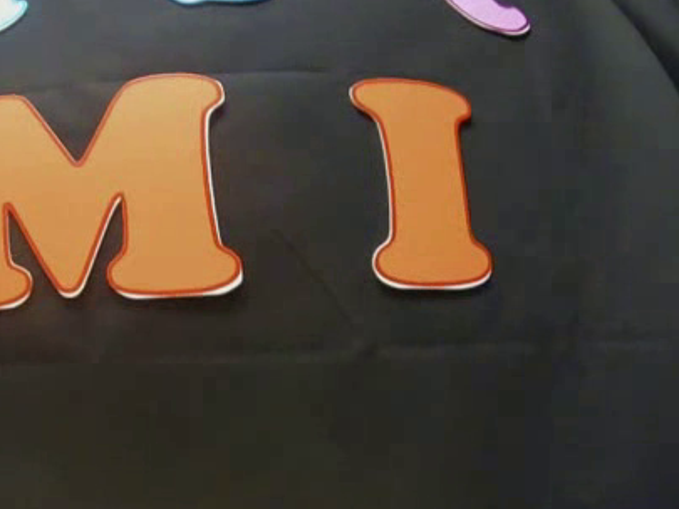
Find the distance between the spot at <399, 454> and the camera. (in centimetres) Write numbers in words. Sixty-two centimetres
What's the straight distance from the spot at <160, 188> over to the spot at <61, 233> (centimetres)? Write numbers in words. Twelve centimetres
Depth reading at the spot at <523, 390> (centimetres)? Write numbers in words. Sixty-six centimetres
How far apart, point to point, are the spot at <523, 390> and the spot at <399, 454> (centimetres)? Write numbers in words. Eighteen centimetres
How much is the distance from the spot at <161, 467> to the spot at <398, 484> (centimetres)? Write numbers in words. Twenty-eight centimetres
